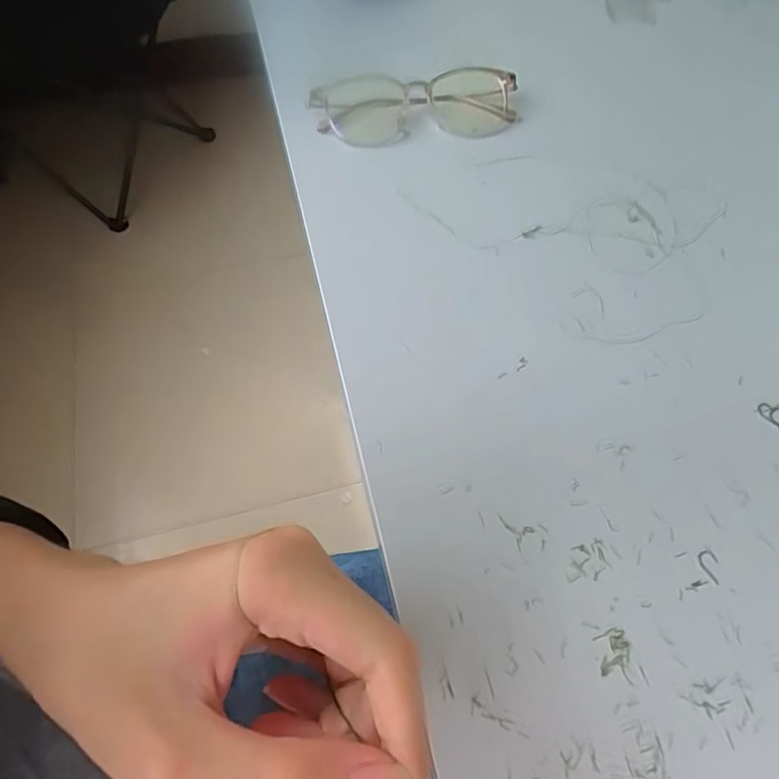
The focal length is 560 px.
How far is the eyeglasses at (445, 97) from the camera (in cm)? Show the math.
Edges: (307, 107), (516, 91)
Physical size: about 13.2 cm
Size in the image = sqrt((516 - 307)^2 + (107 - 91)^2) = 210 px
Distance = focal length * physical size / size in the image = 560 * 13.2 / 210 = 35.2 cm
